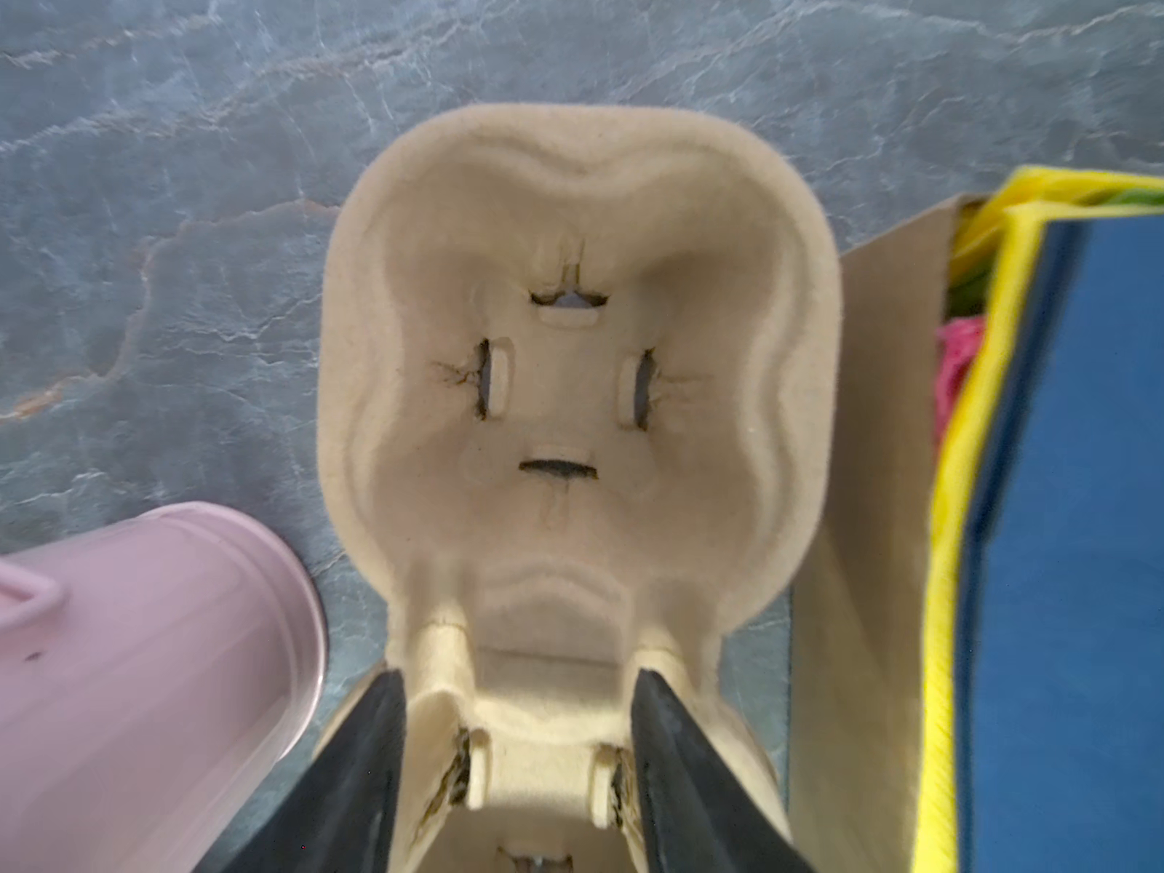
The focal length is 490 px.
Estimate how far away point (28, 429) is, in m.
0.174
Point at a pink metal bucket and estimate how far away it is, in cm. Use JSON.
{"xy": [60, 704], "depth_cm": 8.9}
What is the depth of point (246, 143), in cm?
16.1
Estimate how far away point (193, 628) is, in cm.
12.1
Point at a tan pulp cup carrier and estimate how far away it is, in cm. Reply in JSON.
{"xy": [579, 335], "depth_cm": 13.6}
